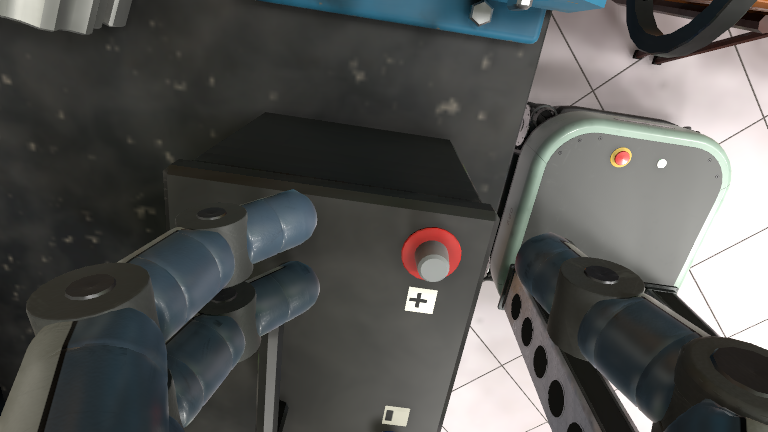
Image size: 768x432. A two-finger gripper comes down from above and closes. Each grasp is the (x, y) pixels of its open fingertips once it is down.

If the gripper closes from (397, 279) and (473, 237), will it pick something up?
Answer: Yes

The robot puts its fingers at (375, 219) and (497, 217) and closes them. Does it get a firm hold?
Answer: No

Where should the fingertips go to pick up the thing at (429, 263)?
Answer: [[395, 259], [468, 248]]

